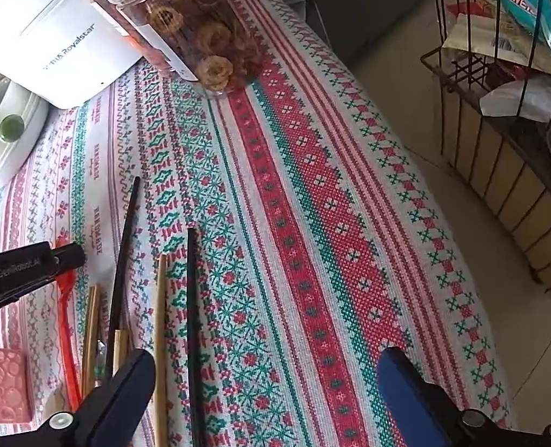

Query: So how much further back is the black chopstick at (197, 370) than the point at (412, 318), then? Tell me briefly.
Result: By about 0.03 metres.
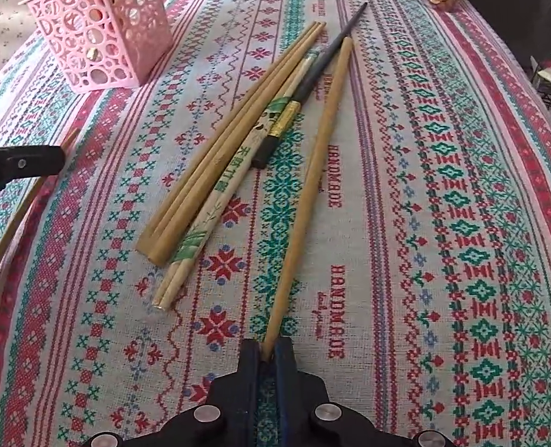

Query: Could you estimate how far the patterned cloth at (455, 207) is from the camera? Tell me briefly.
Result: The patterned cloth at (455, 207) sits about 0.16 metres away.
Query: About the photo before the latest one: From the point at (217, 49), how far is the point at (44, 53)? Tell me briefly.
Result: About 0.17 metres apart.
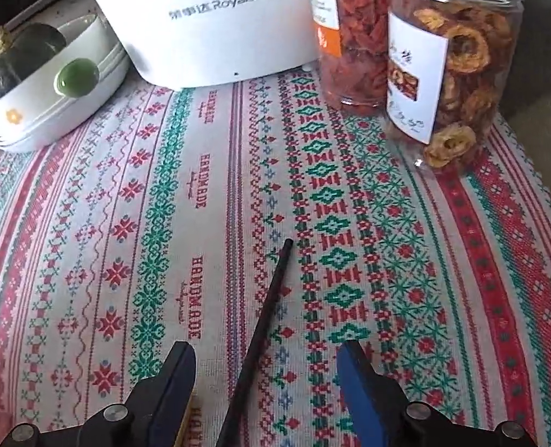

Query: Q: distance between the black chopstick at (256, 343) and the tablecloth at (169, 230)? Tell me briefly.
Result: It's about 0.08 metres.
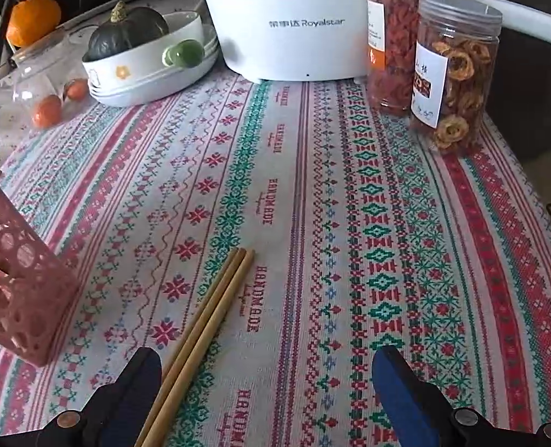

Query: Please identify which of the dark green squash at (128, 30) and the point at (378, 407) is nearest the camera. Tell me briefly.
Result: The point at (378, 407) is closer to the camera.
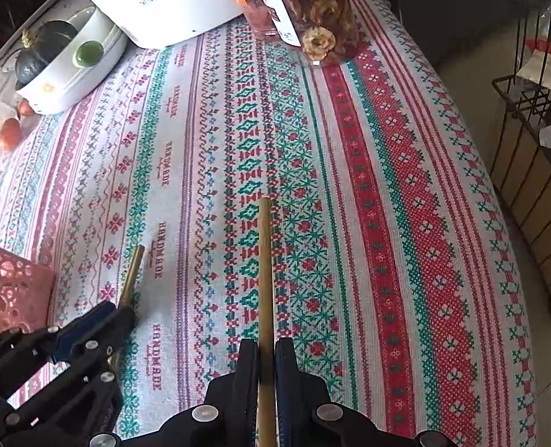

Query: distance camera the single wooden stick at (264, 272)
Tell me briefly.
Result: The depth is 0.14 metres.
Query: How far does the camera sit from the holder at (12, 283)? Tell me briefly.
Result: Around 0.20 metres.
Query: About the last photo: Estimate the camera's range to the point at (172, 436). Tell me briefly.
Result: 0.06 metres or so.
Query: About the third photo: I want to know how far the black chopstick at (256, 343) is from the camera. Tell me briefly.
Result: I'd estimate 0.13 metres.
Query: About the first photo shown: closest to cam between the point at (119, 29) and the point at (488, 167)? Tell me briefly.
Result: It looks like the point at (119, 29) is nearer.
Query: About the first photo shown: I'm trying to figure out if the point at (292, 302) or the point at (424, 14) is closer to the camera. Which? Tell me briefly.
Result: The point at (292, 302) is nearer.
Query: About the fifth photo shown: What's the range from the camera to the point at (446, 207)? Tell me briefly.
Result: It's roughly 0.16 metres from the lens.
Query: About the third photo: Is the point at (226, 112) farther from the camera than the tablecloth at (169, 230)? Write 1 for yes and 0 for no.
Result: 1
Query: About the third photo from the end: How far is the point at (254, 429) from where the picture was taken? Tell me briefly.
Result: Looks like 0.11 metres.
